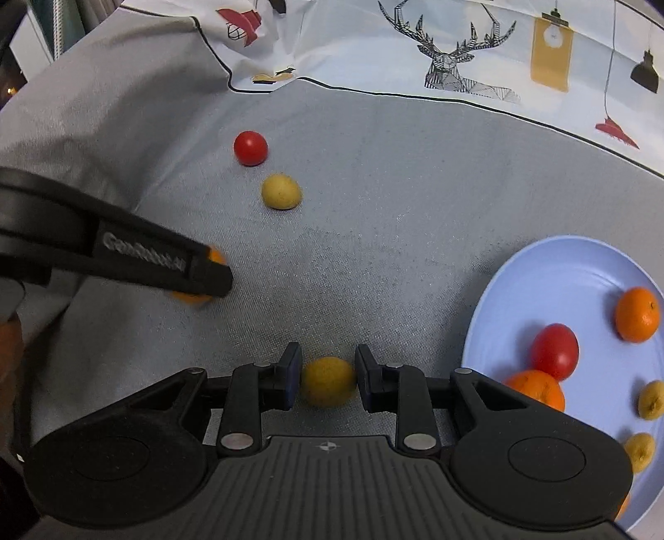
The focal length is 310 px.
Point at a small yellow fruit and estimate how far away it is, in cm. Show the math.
Position in the image: (327, 381)
Endpoints: (328, 356), (328, 408)
Apparent span = 408 - 356 = 52 px
Actual span ≈ 2.3 cm
Distance from the camera = focal length × actual span / apparent span = 310 × 2.3 / 52 = 13.7 cm
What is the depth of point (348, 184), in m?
0.241
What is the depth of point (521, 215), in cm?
20.9
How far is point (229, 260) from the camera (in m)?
0.215
